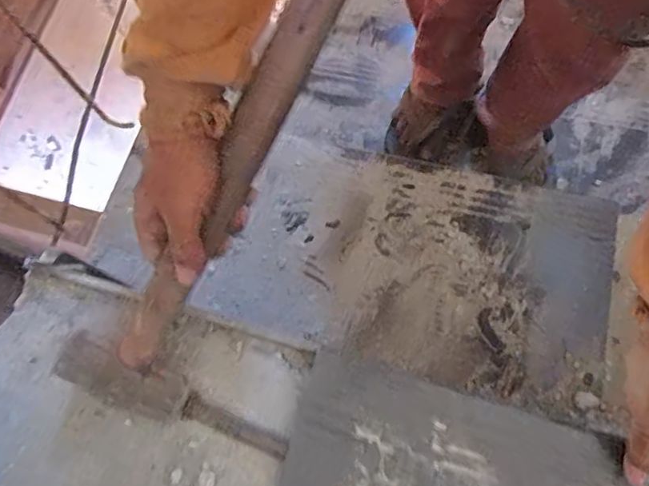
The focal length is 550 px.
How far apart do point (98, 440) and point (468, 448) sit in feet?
0.96

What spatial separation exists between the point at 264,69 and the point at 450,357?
1.327 ft

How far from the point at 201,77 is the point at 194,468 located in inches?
11.84

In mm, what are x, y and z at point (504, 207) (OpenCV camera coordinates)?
(229, -46, 684)

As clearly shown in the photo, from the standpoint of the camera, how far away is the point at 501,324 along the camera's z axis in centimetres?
64.5

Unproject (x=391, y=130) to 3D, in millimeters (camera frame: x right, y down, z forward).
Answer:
(115, -192, 916)

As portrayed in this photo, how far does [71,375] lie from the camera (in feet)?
1.36

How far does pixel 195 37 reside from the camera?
348mm

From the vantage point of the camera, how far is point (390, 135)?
91.7 cm

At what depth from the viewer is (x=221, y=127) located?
1.207 feet

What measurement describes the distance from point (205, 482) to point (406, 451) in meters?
0.16

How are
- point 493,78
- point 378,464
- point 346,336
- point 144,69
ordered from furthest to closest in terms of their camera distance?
point 493,78, point 346,336, point 378,464, point 144,69

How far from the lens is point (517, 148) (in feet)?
2.81

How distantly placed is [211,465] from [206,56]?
1.022ft

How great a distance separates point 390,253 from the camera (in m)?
0.68

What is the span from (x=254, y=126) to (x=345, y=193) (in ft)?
1.07

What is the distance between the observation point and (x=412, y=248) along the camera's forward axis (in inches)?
26.74

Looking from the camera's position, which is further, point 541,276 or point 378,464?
point 541,276

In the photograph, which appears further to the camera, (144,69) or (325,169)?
(325,169)

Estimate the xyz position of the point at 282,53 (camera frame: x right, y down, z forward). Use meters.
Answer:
(-0.030, -0.136, 0.384)

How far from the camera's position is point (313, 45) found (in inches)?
15.18

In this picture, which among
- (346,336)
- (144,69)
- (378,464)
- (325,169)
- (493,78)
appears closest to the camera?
(144,69)

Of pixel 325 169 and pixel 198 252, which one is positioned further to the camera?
pixel 325 169
